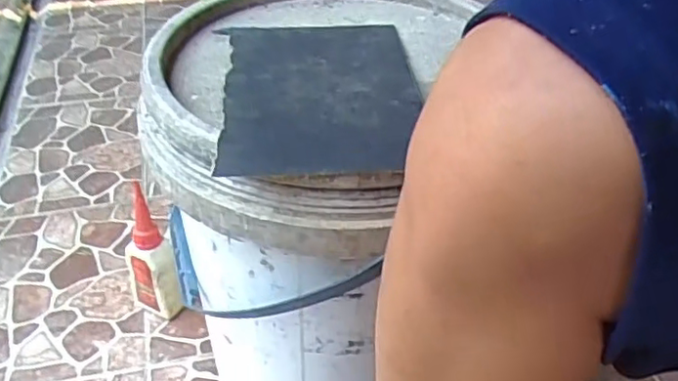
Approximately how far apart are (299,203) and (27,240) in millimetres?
625

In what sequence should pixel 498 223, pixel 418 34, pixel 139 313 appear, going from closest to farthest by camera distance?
pixel 498 223 < pixel 418 34 < pixel 139 313

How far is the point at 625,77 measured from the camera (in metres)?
0.175

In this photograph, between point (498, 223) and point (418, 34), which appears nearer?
point (498, 223)

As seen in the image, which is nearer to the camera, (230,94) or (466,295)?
(466,295)

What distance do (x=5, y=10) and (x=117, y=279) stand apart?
3.129ft

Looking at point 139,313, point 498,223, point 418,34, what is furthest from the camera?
point 139,313

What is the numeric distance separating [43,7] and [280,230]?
133.4cm

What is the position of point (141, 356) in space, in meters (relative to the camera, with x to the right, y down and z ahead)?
(-0.226, 0.189, 0.729)

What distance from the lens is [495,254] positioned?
218 mm

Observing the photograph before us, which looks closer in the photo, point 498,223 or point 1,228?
point 498,223

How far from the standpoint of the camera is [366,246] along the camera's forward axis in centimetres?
40.9

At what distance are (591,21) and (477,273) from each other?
0.307ft

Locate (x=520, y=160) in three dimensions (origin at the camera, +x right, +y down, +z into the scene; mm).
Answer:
(56, -9, 196)

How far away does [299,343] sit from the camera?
1.685ft

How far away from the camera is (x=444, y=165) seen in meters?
0.221

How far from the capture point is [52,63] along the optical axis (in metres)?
1.255

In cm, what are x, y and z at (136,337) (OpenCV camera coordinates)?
(-23.8, 17.3, 75.0)

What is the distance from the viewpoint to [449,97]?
0.724 feet

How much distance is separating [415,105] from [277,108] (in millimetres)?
94

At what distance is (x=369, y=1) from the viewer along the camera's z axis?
0.598 meters

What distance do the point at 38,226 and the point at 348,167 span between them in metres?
0.677

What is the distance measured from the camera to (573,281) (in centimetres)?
22.1
